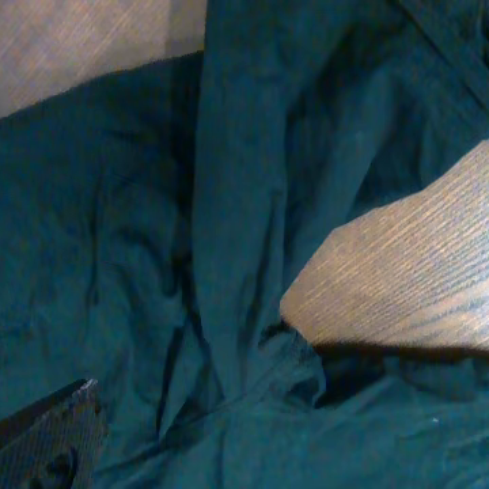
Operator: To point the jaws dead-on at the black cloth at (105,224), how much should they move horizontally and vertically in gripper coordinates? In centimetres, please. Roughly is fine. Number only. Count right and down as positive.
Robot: -14, 4
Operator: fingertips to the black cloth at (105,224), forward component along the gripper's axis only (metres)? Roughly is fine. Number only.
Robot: 0.20
